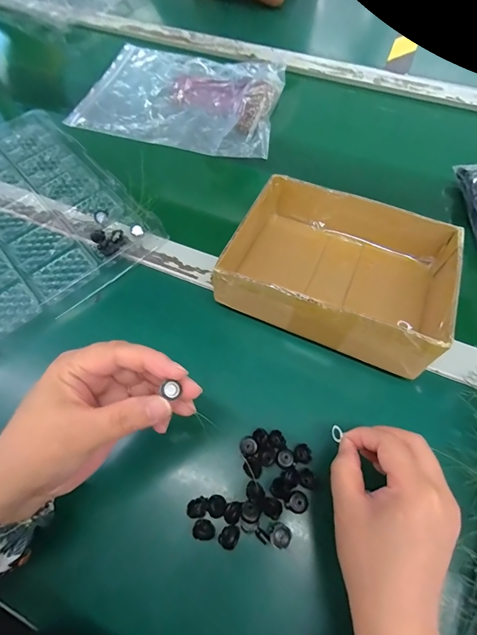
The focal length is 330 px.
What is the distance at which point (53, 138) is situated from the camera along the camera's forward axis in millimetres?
479

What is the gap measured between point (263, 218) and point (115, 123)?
32.2 cm

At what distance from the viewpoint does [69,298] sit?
354 millimetres

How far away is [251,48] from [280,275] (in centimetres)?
49.4

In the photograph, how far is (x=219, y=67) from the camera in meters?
0.56

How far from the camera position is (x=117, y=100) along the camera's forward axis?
552 millimetres

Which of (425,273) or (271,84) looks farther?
(271,84)

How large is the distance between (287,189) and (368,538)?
333mm

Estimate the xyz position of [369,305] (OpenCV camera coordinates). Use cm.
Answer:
(13.5, -1.3, 34.5)

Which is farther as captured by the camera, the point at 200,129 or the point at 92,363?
the point at 200,129

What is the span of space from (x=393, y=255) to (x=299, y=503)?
11.00 inches

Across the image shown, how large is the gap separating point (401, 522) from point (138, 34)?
864mm

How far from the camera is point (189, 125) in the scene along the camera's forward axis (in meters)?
0.51

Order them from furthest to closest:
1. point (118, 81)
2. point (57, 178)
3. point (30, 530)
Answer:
point (118, 81)
point (57, 178)
point (30, 530)

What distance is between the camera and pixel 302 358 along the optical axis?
34.3cm

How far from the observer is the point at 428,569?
184 millimetres

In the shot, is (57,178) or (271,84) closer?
(57,178)

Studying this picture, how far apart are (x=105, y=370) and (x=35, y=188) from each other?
0.36 metres

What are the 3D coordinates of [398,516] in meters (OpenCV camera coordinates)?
(0.092, 0.115, 0.192)

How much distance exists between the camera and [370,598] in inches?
7.27

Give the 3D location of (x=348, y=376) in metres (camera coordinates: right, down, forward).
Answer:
(0.107, 0.058, 0.322)

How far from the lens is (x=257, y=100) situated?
490mm

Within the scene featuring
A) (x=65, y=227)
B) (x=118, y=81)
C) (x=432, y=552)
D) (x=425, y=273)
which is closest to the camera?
(x=432, y=552)
